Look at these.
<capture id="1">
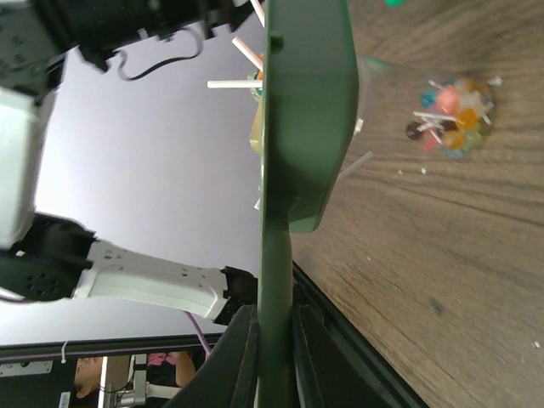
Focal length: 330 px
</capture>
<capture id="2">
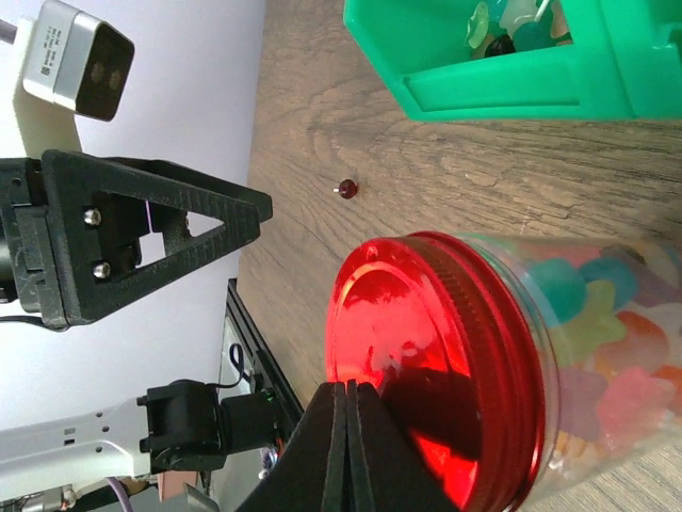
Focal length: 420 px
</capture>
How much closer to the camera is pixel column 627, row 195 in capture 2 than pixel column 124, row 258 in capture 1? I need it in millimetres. 282
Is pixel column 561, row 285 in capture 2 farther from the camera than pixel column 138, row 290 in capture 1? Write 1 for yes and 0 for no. 0
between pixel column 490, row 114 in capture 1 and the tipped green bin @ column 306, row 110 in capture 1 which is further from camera pixel column 490, row 114 in capture 1
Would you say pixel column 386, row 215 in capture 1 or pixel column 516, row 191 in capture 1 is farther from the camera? pixel column 386, row 215 in capture 1
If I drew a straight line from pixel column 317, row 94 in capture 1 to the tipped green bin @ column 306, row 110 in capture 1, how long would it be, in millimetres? 5
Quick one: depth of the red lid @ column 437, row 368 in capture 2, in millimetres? 78
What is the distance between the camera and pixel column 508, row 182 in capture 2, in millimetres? 212
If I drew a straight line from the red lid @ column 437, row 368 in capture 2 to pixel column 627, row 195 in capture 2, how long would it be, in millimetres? 134
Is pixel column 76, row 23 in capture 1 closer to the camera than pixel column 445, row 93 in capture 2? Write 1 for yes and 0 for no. 0
